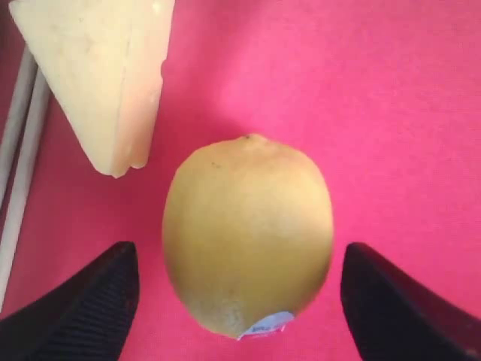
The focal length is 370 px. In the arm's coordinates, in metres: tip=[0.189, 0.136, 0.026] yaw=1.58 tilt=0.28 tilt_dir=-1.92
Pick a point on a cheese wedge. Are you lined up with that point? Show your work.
Cheese wedge: at (99, 50)
Where the gripper would land: (237, 264)
Offset right in the image ≈ -0.051 m
Offset up in the image ≈ 0.065 m
Image right, in the arm's axes = (cos(yaw), sin(yaw)) = (cos(1.58), sin(1.58)) = (-0.009, 1.000)
Image up, in the arm's axes = (-sin(yaw), cos(yaw)) = (-1.000, -0.009)
Move = offset right × image right + offset up × image up = -0.051 × (-0.009, 1.000) + 0.065 × (-1.000, -0.009) = (-0.065, -0.052) m
Target = tip + move = (0.189, 0.136) + (-0.065, -0.052) = (0.124, 0.084) m
Distance to move = √((-0.065)² + (-0.052)²) = 0.083 m
Lined up (within 0.02 m)? 0.083 ≥ 0.02, so no
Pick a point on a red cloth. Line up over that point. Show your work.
Red cloth: at (366, 84)
Where the gripper would land: (237, 264)
Offset right in the image ≈ 0.037 m
Offset up in the image ≈ 0.057 m
Image right, in the arm's axes = (cos(yaw), sin(yaw)) = (cos(1.58), sin(1.58)) = (-0.009, 1.000)
Image up, in the arm's axes = (-sin(yaw), cos(yaw)) = (-1.000, -0.009)
Move = offset right × image right + offset up × image up = 0.037 × (-0.009, 1.000) + 0.057 × (-1.000, -0.009) = (-0.057, 0.036) m
Target = tip + move = (0.189, 0.136) + (-0.057, 0.036) = (0.132, 0.172) m
Distance to move = √((-0.057)² + 0.036²) = 0.067 m
Lined up before moving (within 0.02 m)? 0.067 ≥ 0.02, so no
